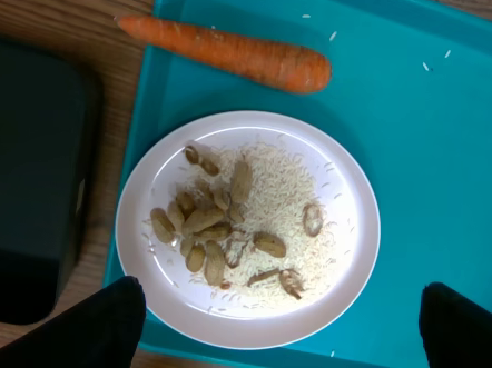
### If the orange carrot stays put, which way does the plate at (x=192, y=307) go to reach it, right or left?
right

### Image-space vertical direction of the orange carrot relative to the plate at (x=192, y=307): up or down?
up

### From what you can see, is the orange carrot narrow enough to fit between fingers opened to 1 cm?
nope

